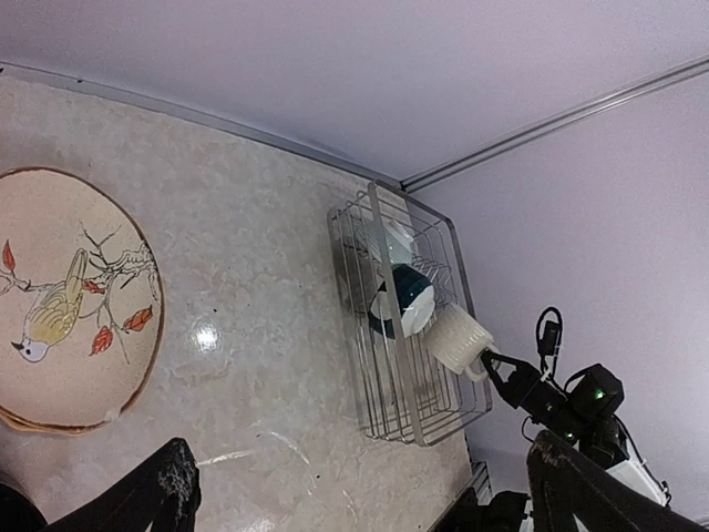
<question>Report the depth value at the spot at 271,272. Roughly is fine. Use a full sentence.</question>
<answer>The spot at 271,272 appears at a camera distance of 51 cm.</answer>
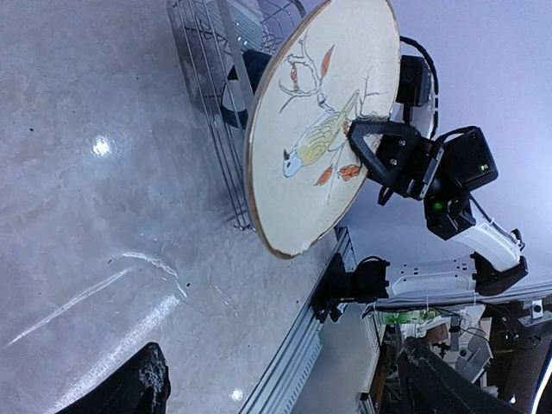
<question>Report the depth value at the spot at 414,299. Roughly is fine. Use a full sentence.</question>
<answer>The spot at 414,299 appears at a camera distance of 86 cm.</answer>
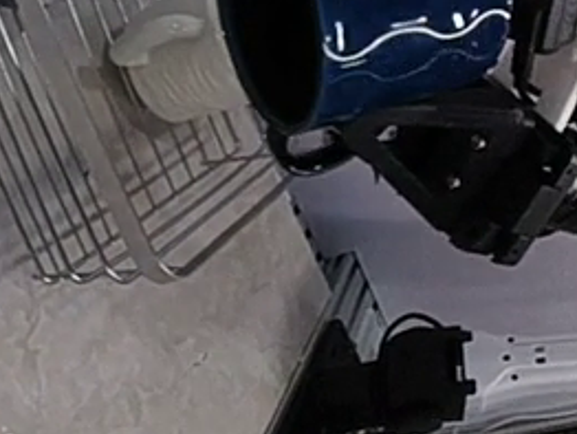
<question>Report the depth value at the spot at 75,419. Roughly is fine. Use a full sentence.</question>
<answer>The spot at 75,419 appears at a camera distance of 45 cm.</answer>
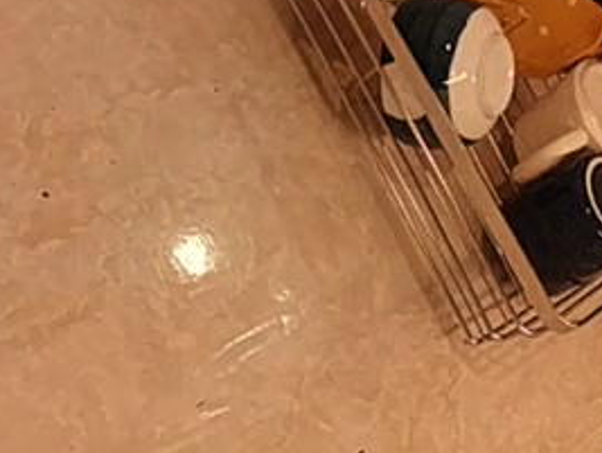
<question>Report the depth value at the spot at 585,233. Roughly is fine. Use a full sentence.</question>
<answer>The spot at 585,233 appears at a camera distance of 53 cm.</answer>
